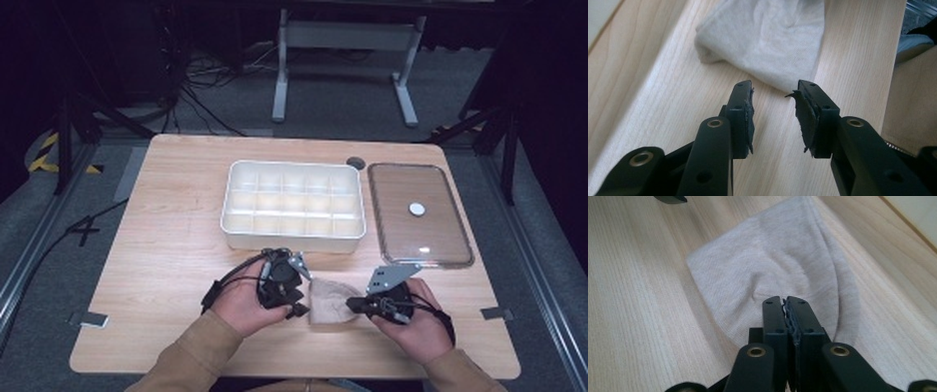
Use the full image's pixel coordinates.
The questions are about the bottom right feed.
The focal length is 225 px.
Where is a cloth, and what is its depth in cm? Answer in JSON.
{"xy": [773, 257], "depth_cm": 12.7}
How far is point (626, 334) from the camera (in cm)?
14.0
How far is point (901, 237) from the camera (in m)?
0.162
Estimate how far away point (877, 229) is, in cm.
16.6
